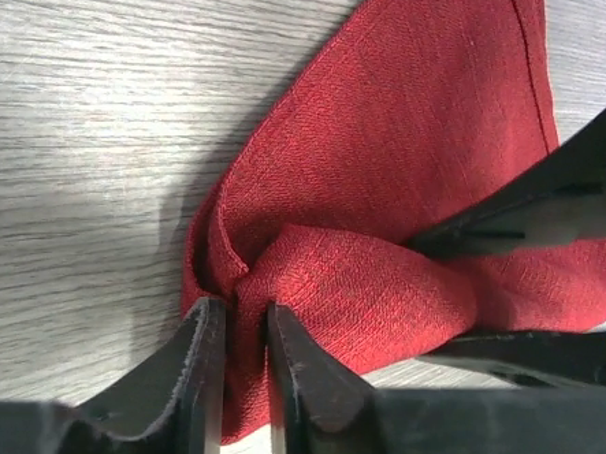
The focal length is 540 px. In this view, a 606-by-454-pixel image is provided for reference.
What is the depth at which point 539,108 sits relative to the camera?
10.21 inches

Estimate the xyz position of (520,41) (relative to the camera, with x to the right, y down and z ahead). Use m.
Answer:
(0.091, -0.078, 0.236)

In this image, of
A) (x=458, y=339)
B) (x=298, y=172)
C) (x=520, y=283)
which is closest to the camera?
(x=298, y=172)

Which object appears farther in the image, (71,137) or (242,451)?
(242,451)

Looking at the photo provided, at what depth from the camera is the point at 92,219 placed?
0.428 ft

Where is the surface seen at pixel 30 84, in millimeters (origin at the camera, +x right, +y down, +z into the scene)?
(-59, -31, 112)

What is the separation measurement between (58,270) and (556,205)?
0.153 meters

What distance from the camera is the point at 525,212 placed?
18.7 cm

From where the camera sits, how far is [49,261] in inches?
4.95

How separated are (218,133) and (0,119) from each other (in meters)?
0.057

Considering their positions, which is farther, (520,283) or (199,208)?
(520,283)

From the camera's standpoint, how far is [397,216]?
0.690 feet

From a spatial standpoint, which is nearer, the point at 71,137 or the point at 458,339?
the point at 71,137

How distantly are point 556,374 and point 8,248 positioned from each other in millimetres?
152

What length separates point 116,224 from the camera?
0.136 metres

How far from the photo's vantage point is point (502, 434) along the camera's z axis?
1.33 inches

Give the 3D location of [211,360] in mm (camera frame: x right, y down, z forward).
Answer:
(-18, 26, 103)

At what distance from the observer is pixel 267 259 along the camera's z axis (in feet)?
0.502

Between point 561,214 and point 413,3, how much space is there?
86mm

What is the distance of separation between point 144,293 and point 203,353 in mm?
54

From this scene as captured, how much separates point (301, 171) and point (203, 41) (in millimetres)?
52

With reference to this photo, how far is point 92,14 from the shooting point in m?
0.117

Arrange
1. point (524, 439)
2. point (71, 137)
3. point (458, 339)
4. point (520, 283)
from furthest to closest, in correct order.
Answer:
point (520, 283) → point (458, 339) → point (71, 137) → point (524, 439)
